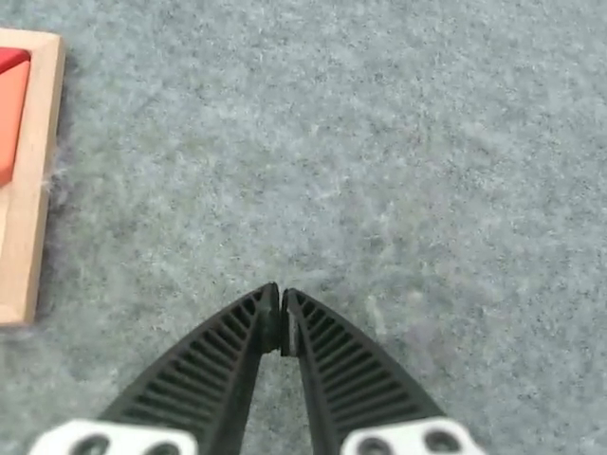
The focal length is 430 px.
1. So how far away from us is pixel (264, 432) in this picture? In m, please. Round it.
It's roughly 0.15m from the lens.
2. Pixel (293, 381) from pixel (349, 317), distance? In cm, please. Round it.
Straight line: 3cm.
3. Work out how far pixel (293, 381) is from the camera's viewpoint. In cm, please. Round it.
That's 16cm.
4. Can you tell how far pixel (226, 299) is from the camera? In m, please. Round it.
Maybe 0.17m.
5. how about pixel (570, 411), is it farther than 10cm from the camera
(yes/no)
yes
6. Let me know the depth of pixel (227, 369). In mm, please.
About 95mm.
